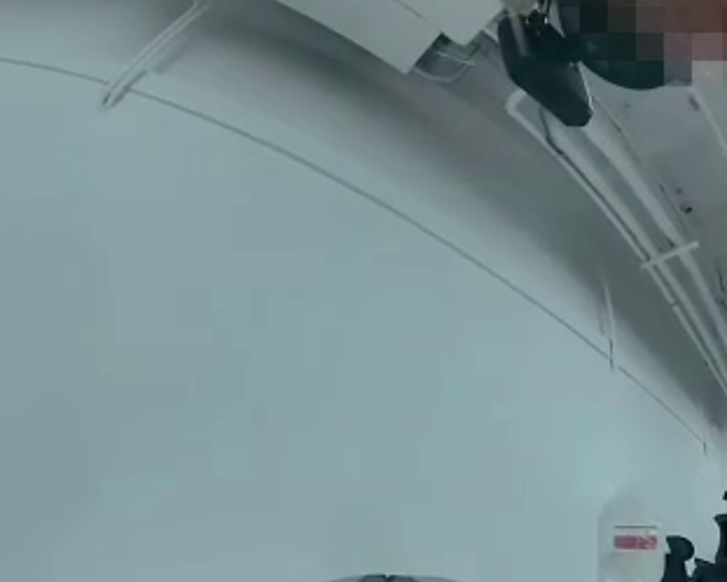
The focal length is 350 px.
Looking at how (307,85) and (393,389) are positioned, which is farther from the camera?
(307,85)

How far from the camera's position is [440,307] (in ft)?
4.096

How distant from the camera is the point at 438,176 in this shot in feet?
5.451

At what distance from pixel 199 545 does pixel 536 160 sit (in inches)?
109.26

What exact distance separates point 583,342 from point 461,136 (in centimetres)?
134.9

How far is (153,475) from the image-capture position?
1.974 feet

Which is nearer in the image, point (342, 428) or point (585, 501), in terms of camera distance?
point (342, 428)

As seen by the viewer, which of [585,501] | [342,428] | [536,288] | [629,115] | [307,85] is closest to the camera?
[342,428]

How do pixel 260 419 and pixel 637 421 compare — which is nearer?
pixel 260 419

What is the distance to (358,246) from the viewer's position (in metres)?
1.190

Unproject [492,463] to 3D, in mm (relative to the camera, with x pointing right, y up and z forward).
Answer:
(434, -565, 1025)

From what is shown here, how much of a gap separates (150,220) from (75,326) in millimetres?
331

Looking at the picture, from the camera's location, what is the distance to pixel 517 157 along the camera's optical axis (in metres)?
2.326

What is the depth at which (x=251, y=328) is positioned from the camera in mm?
876

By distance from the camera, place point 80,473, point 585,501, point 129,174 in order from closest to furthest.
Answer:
point 80,473
point 129,174
point 585,501

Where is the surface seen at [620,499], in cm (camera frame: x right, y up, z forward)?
(119.7, -88.8, 117.0)

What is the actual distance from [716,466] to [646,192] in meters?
3.736

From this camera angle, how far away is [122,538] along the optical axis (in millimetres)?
506

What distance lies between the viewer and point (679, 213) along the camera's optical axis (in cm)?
197.8

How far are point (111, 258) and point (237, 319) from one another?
0.346 m

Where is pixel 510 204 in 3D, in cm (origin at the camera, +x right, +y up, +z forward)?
(80.7, 51.5, 194.0)

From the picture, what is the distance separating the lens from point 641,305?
8.706 ft

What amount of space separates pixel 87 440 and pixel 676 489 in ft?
11.142
